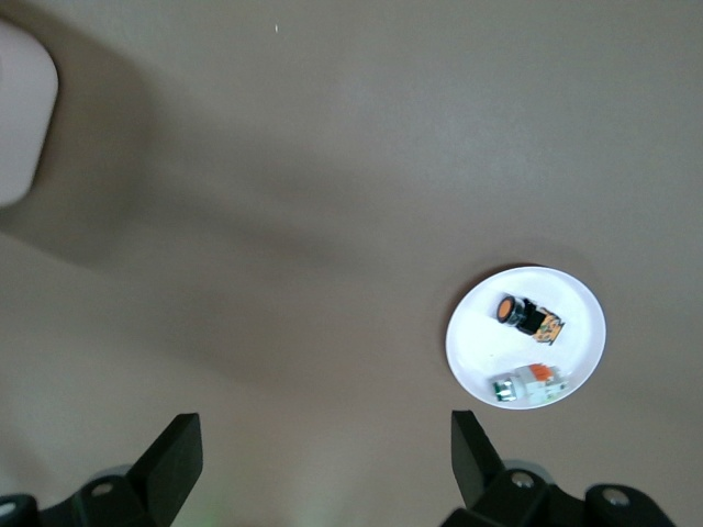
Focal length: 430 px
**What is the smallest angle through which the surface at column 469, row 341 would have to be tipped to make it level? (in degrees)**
6°.

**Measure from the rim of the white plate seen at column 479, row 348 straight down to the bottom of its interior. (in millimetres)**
14 millimetres.

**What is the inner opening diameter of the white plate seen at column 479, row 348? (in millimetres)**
176 millimetres.

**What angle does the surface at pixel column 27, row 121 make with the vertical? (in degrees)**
9°.

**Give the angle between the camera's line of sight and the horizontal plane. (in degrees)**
75°.

